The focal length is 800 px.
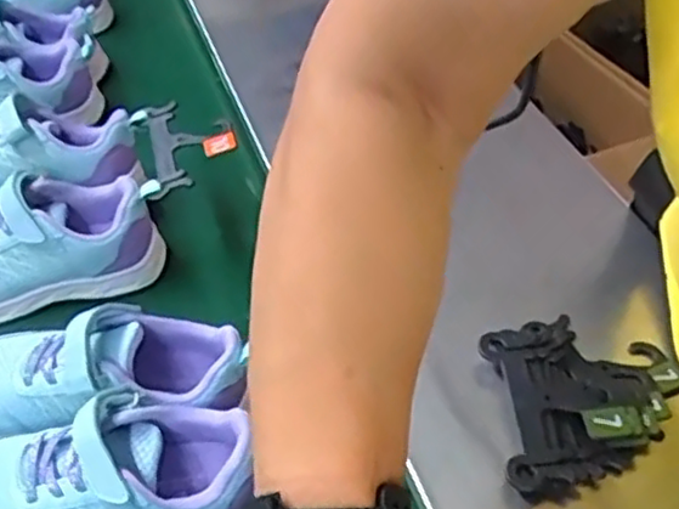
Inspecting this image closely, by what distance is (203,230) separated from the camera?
2.079 ft

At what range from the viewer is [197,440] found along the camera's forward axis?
1.484ft

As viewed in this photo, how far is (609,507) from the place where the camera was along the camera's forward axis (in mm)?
482

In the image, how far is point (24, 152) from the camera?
573 millimetres

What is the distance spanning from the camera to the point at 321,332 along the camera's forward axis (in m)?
0.28

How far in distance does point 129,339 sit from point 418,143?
236mm

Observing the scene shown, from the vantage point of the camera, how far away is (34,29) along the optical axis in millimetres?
776

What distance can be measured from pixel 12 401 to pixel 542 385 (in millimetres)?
308

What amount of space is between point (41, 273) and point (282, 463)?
34.3 cm

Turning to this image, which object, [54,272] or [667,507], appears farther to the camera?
[54,272]

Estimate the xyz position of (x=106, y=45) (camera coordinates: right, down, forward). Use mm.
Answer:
(-254, -227, 857)

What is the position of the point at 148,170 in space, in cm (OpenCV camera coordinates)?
(-15.3, -6.7, 63.4)

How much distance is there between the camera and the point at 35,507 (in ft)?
1.33

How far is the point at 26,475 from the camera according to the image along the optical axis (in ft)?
1.35

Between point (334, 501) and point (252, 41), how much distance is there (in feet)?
2.61

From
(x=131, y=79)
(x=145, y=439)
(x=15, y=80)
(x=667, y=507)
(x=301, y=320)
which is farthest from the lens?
(x=131, y=79)

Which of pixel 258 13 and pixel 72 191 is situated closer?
pixel 72 191

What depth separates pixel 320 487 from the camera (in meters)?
0.26

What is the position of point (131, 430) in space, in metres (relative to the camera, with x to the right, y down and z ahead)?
(-0.111, 0.094, 0.420)

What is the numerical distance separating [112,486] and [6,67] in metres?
0.45

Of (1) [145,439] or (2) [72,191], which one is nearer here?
(1) [145,439]

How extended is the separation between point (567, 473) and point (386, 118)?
248mm

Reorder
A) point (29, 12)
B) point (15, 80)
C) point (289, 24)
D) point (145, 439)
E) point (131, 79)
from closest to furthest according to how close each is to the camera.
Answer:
1. point (145, 439)
2. point (15, 80)
3. point (29, 12)
4. point (131, 79)
5. point (289, 24)
